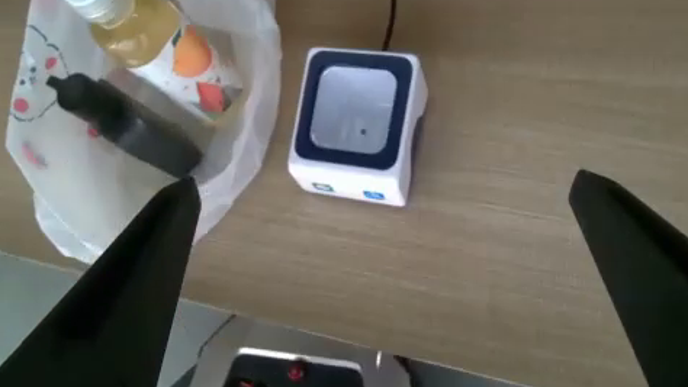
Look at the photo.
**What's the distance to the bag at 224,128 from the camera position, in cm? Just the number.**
46.1

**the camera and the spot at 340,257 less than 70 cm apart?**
Yes

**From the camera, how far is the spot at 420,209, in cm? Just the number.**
40.1

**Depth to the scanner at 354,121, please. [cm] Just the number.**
37.5

